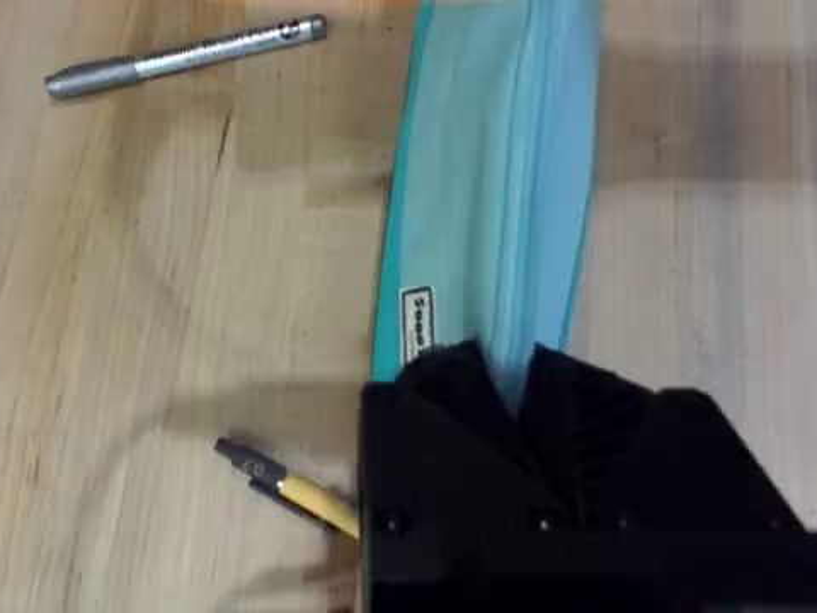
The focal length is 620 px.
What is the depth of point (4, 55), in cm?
32.2
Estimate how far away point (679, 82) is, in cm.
30.7
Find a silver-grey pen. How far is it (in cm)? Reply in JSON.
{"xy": [121, 70], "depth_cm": 30.8}
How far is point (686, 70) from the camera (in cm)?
30.8
